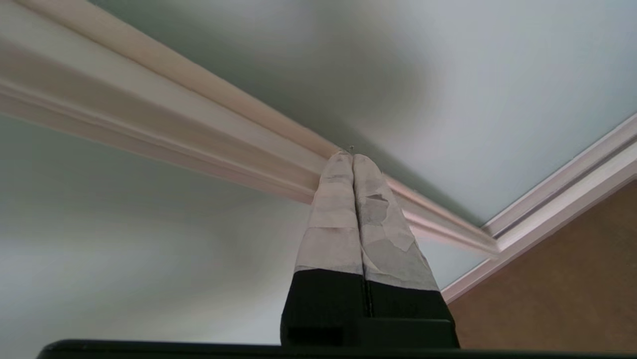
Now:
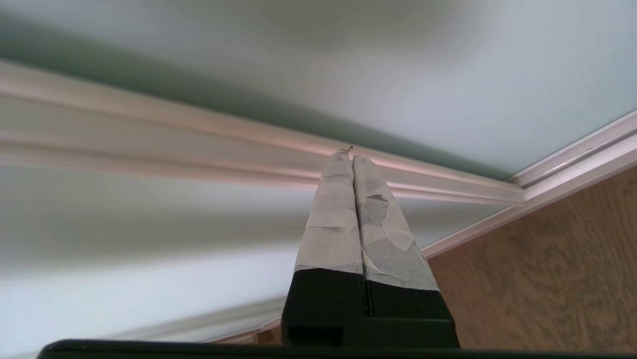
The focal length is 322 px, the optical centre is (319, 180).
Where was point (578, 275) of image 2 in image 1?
out of view
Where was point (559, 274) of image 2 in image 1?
out of view
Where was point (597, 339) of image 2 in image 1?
out of view
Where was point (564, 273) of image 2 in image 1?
out of view
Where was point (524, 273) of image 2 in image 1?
out of view
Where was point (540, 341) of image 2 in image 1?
out of view
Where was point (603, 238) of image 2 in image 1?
out of view
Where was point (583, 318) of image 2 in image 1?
out of view
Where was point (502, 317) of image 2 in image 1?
out of view
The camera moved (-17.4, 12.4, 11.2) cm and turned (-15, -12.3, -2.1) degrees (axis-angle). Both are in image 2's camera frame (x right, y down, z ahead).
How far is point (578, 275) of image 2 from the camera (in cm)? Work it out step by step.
Same point in image 1: out of view, so can't triangulate
Estimated depth ≈ 52.1 cm
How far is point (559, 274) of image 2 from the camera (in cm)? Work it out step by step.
Same point in image 1: out of view, so can't triangulate
Estimated depth ≈ 53.9 cm
